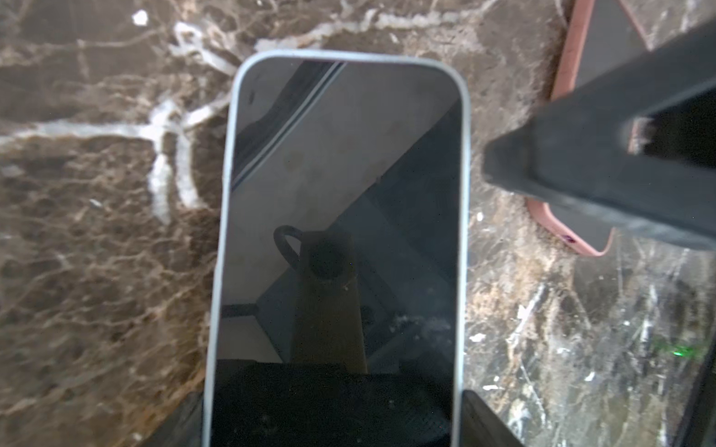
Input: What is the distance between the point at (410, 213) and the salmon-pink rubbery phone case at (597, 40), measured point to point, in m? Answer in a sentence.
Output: In the real scene, the point at (410, 213) and the salmon-pink rubbery phone case at (597, 40) are separated by 0.191m, point to point.
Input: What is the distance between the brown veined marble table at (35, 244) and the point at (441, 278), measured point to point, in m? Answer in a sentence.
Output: In the real scene, the brown veined marble table at (35, 244) and the point at (441, 278) are separated by 0.112m, point to point.
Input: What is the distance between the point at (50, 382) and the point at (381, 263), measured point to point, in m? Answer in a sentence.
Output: In the real scene, the point at (50, 382) and the point at (381, 263) are separated by 0.096m, point to point.
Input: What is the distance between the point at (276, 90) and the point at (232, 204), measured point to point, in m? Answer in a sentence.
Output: In the real scene, the point at (276, 90) and the point at (232, 204) are separated by 0.036m, point to point.
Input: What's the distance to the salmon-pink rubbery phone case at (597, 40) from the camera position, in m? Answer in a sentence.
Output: The distance between the lens and the salmon-pink rubbery phone case at (597, 40) is 0.201m.
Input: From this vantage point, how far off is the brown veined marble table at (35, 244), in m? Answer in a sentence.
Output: The distance between the lens and the brown veined marble table at (35, 244) is 0.073m.
